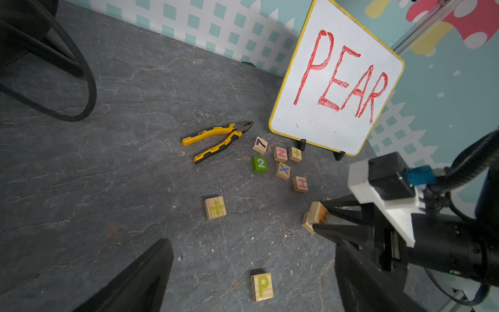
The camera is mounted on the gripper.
<question>left or right for the division-sign block near (260, 145)
Tell me briefly.</question>
<answer>The answer is right.</answer>
<question>What lateral offset separates the whiteboard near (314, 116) from the gripper's fingertips? (in inches) No need to be exact. Tell me briefly.</question>
<answer>Looks like 6 inches right.</answer>
<question>how far is the whiteboard in front of gripper along the direction its pointing
(in inches) No need to be exact. Tell me briefly.</question>
<answer>15 inches in the pointing direction.</answer>
<question>I need the approach-axis distance from the fingertips to the division-sign block near (260, 145). (in inches) No need to be exact. Tell me briefly.</question>
<answer>12 inches.</answer>
